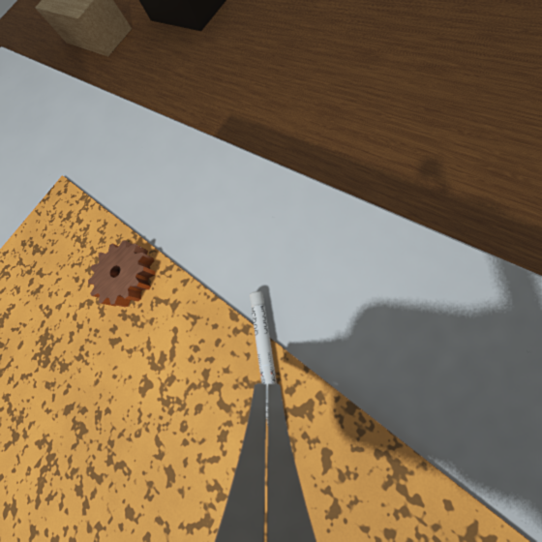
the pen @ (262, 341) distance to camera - 14.9 centimeters.
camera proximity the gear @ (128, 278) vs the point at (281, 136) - The gear @ (128, 278).
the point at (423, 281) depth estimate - 14.6 centimeters.
